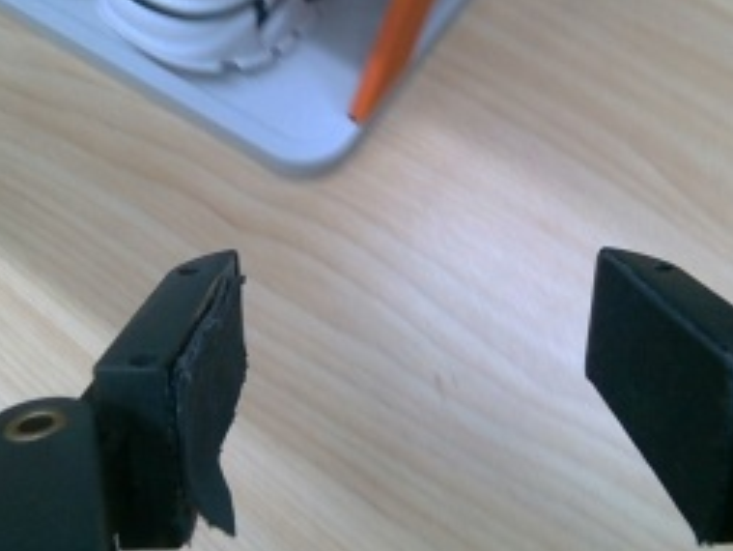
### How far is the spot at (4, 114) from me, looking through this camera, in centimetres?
About 25.8 cm.

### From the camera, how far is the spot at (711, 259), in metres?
About 0.251 m.

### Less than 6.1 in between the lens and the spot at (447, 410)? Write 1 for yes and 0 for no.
0

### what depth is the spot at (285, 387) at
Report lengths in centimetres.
About 22.3 cm.

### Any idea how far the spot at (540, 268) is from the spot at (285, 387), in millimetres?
About 107 mm.

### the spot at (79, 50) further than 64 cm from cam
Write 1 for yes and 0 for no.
0

